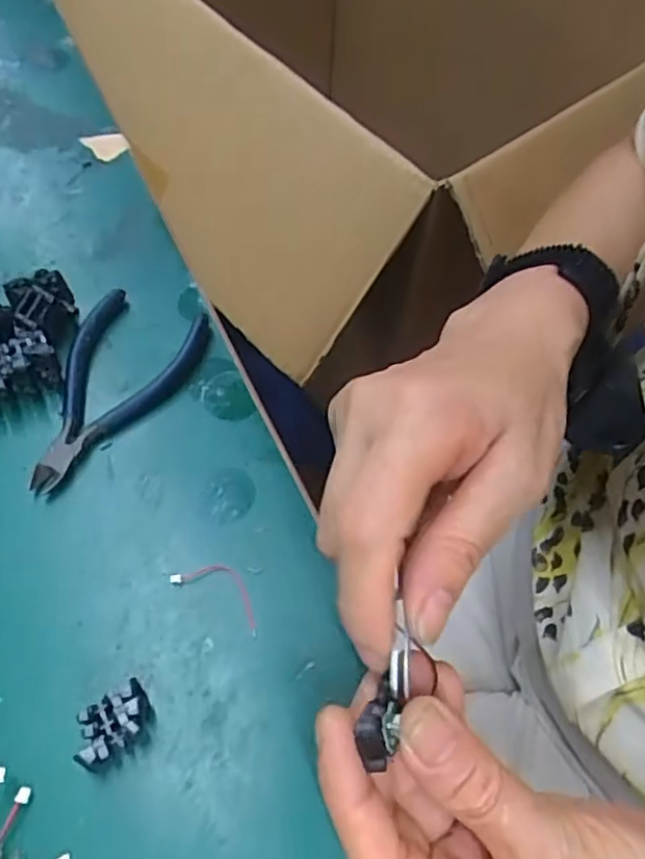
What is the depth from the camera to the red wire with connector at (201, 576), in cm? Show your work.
Edge pixels: (170, 575), (256, 629)
Physical size parallel to the image plane ≈ 4.3 cm
Size in pixels = √((256 - 170)² + (629 - 575)²) = 102 px
Focal length ≈ 650 px
Distance = focal length · physical size / size in pixels = 650 · 4.3 / 102 = 27.4 cm
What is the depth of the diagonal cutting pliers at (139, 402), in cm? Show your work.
Edge pixels: (29, 486), (205, 311)
Physical size parallel to the image plane ≈ 12.3 cm
Size in pixels = √((205 - 29)² + (486 - 311)²) = 248 px
Distance = focal length · physical size / size in pixels = 650 · 12.3 / 248 = 32.2 cm
